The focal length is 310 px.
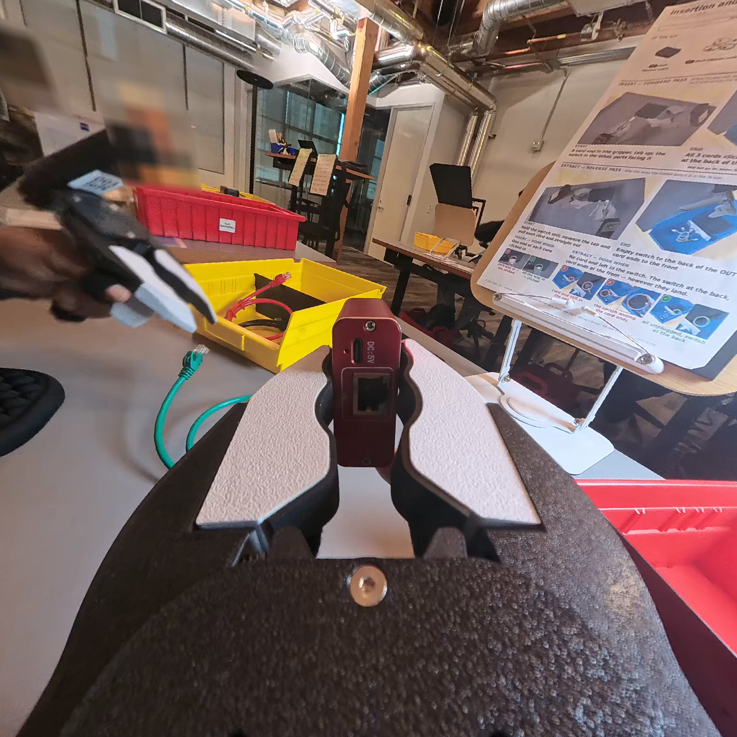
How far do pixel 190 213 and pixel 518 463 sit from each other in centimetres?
93.9

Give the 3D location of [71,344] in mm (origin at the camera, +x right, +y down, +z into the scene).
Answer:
(-382, -31, 398)

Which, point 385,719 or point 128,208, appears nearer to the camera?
point 385,719

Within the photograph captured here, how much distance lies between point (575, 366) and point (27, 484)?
3448mm

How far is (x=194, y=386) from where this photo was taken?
14.94 inches

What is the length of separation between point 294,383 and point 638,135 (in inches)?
22.06

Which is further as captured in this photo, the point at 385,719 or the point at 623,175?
the point at 623,175

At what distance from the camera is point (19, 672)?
0.155 meters

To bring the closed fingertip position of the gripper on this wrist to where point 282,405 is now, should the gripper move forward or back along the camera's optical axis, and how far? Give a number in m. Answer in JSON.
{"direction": "back", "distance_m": 0.051}

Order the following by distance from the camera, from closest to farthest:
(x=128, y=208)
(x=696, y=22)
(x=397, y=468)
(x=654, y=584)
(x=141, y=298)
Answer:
(x=397, y=468) → (x=654, y=584) → (x=141, y=298) → (x=696, y=22) → (x=128, y=208)

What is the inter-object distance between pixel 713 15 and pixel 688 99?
12.3 cm

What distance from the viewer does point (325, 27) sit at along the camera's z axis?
421.0 centimetres

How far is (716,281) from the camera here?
0.318 m

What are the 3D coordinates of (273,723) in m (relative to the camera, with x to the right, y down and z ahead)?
(-0.011, 0.043, 0.037)

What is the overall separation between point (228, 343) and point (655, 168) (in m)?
0.589

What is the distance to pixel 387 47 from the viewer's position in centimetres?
371.0

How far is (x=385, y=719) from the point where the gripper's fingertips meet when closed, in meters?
0.118

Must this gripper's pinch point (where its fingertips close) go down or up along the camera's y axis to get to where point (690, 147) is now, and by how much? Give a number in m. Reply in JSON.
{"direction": "up", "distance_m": 0.248}

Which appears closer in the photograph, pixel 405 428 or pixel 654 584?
pixel 405 428

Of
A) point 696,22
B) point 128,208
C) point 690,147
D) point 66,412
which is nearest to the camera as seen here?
point 66,412

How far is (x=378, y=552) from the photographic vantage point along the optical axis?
0.250 m

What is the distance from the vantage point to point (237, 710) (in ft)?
0.125

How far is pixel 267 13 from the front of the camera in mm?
4156

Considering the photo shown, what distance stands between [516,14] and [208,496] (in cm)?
444.7

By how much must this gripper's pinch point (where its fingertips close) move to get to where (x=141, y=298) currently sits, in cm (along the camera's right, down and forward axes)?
(-20.2, -5.4, 13.2)

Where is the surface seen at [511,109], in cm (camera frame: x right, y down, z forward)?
(198.9, -361.6, 431.2)

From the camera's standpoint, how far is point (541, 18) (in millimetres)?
3119
